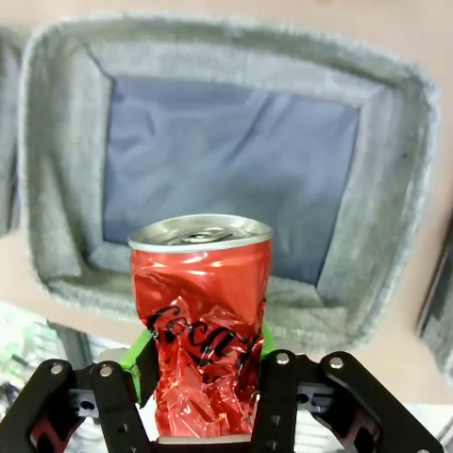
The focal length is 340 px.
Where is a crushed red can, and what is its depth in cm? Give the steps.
Pixel: (201, 266)
Edges: (146, 326), (261, 326)
Span in the image = 261 − 146 = 115 px
True span ≈ 4.6 cm
Distance = focal length × true span ÷ span in the image = 340 × 4.6 ÷ 115 = 13.6 cm
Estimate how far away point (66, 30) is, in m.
0.204
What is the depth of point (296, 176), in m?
0.275
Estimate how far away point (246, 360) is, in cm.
12.9
